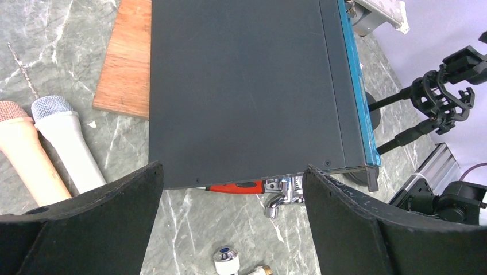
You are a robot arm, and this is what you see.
Query: Is the white microphone at (56, 120) lost if only the right half of the frame is kept?
Result: yes
Query: Which side of the tan microphone at (20, 147) would you tap to send it toward the middle of the picture, left or right?
Result: left
